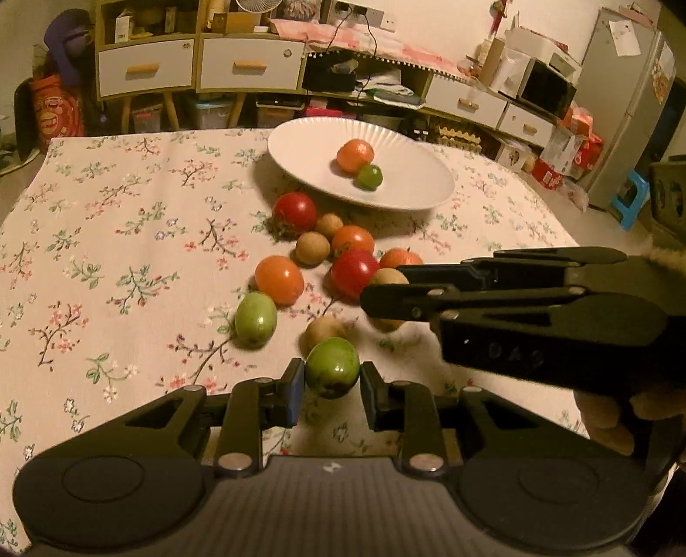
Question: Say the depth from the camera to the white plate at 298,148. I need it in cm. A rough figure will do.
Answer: 35

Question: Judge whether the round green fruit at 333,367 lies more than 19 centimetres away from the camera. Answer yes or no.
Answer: No

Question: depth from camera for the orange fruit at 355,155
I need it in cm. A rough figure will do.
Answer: 34

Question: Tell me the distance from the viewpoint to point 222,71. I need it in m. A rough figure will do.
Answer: 0.92

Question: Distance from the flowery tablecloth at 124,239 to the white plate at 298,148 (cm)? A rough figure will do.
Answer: 21

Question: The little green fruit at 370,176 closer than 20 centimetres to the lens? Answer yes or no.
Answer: No

